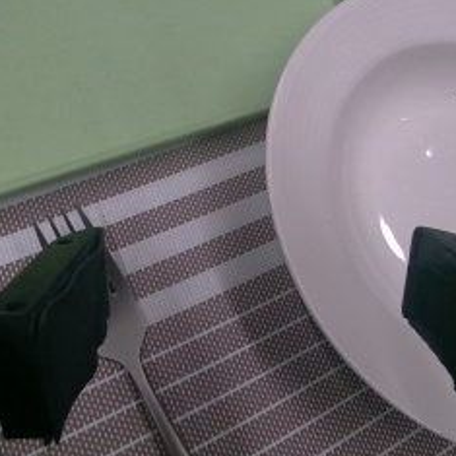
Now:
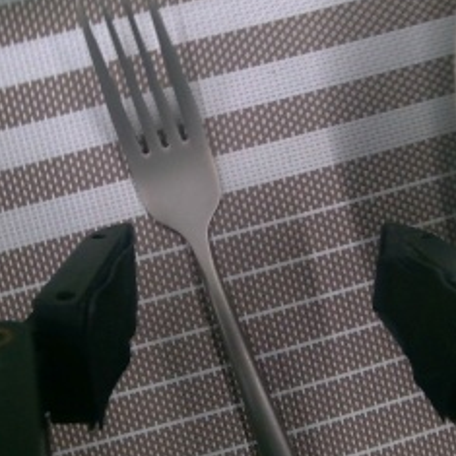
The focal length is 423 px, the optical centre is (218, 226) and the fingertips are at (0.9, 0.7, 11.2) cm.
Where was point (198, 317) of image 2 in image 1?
[141, 426]
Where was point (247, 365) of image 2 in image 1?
out of view
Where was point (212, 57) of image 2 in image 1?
[126, 233]
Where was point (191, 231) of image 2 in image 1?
[126, 358]
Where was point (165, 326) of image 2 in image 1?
[116, 440]
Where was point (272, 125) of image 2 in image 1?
[174, 272]
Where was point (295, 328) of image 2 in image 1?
[218, 420]
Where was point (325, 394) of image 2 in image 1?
out of view
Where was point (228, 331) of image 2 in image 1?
[165, 431]
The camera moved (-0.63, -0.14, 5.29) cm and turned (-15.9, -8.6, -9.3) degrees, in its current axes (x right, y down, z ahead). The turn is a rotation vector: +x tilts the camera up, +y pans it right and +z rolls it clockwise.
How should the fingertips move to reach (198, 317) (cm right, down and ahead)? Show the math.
Same point in image 1: (141, 426)
Lens distortion: small
Corrected for the turn = (141, 426) rotated by (15.9, 8.6, 9.3) degrees = (190, 286)
Parallax in y = 286 - 317 = -31 px
Pixels from centre = 286 - 226 = 60 px
Depth = (focal length × move down - pixels from centre × move ahead) / parallax = (423 × (-0.14) - 60 × 5.29) / (-31) = (-59.22 - 317.4) / (-31) = -376.62 / (-31) = 12.1 cm
Right of the camera = (x - centre x) × depth / focal length = (198 - 218) × 12.1 / 423 = -0.6 cm
Down from the camera = (y - centre y) × depth / focal length = (317 - 226) × 12.1 / 423 = 2.6 cm
From the fingertips = (right, down, depth) - fingertips = (-0.6, 2.6, 12.1) - (0.9, 0.7, 11.2) = (-1.5, 1.9, 0.9) cm
Would the fingertips close on that exact spot? no
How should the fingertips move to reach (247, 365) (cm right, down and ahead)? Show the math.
Same point in image 1: out of view, so can't triangulate
Depth ≈ 12.8 cm
Right of the camera = (x - centre x) × depth / focal length = (247 - 218) × 12.8 / 423 = 0.9 cm
Down from the camera = (y - centre y) × depth / focal length = (365 - 226) × 12.8 / 423 = 4.2 cm
From the fingertips = (right, down, depth) - fingertips = (0.9, 4.2, 12.8) - (0.9, 0.7, 11.2) = (0.0, 3.5, 1.6) cm
Would the fingertips close on that exact spot? no
